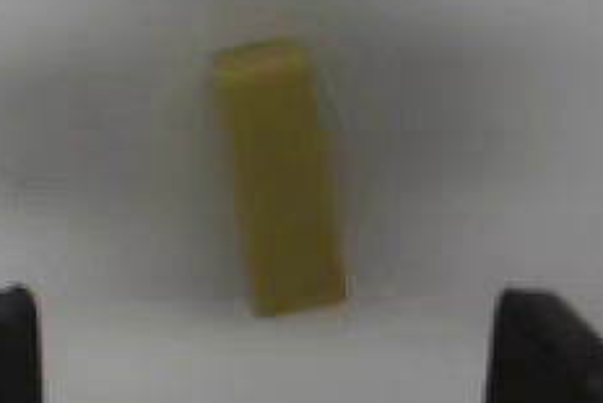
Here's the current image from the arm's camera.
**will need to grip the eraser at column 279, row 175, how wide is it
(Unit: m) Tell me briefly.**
The eraser at column 279, row 175 has a width of 0.014m.

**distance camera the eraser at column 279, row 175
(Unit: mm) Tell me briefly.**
The eraser at column 279, row 175 appears at a camera distance of 163mm.

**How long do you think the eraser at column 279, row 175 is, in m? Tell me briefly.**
The object referred to as the eraser at column 279, row 175 is roughly 0.035m long.

